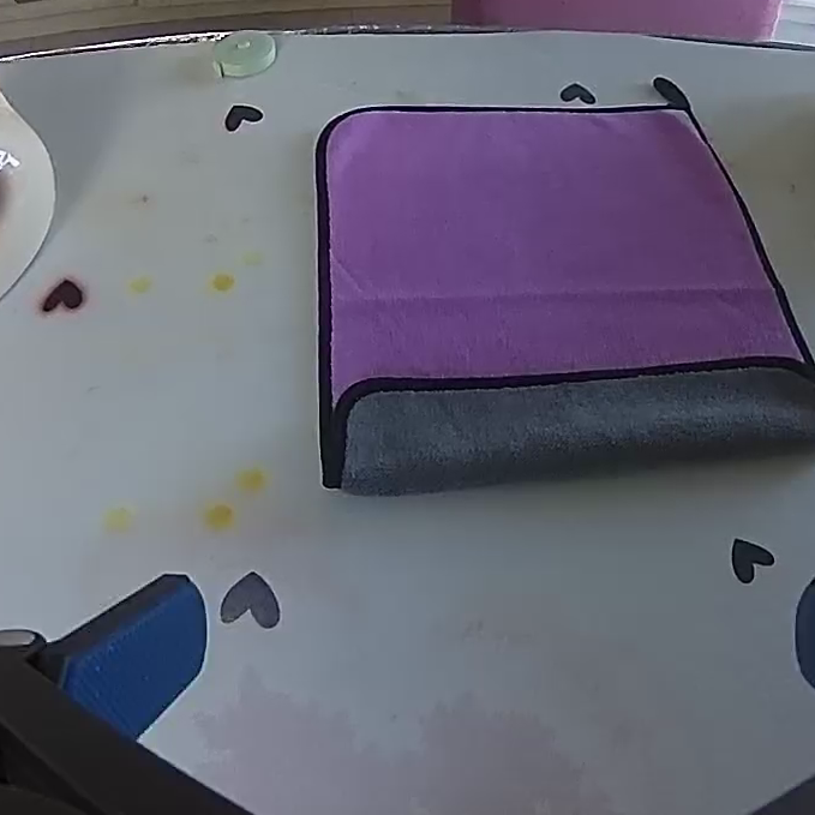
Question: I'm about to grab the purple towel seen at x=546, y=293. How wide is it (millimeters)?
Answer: 293

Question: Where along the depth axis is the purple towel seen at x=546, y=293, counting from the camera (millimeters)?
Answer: 538

